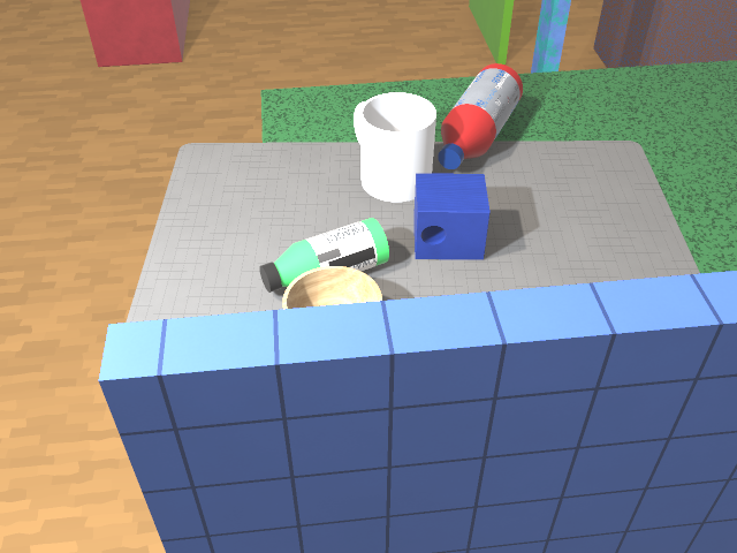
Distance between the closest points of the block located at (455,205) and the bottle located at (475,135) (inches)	3
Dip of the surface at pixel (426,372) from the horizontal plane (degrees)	90
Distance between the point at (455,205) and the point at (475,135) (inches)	7
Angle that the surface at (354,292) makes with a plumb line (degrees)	21
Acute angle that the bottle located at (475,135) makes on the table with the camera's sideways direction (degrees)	65
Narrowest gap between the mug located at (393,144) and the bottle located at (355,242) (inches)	3
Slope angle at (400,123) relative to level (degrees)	90
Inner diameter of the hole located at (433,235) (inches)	1
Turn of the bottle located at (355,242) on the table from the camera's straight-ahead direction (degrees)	63
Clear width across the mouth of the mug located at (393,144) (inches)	3
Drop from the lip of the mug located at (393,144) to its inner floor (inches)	4
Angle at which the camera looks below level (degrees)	44
